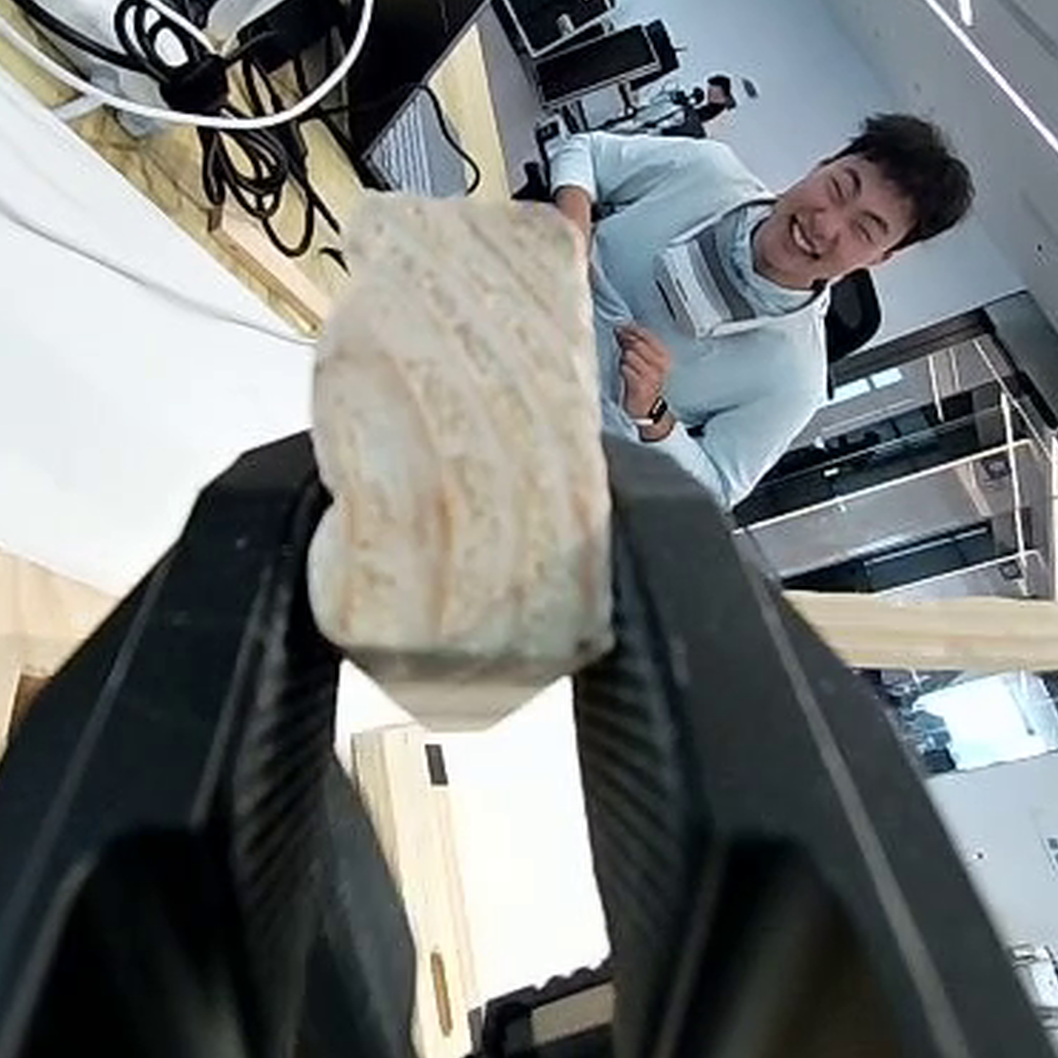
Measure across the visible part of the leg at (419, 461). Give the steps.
Real size: about 2.4 cm
Endpoints: (317, 461), (605, 461)
Size in the image = 605 - 317 = 288 px
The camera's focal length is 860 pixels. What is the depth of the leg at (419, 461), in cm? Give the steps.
Distance = focal length * real size / size in the image = 860 * 2.4 / 288 = 7.2 cm
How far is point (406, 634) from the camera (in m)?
0.065
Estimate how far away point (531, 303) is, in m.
0.076
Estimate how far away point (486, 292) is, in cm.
7.7
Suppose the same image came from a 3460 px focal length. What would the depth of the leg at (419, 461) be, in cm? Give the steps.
Distance = focal length * real size / size in the image = 3460 * 2.4 / 288 = 28.8 cm
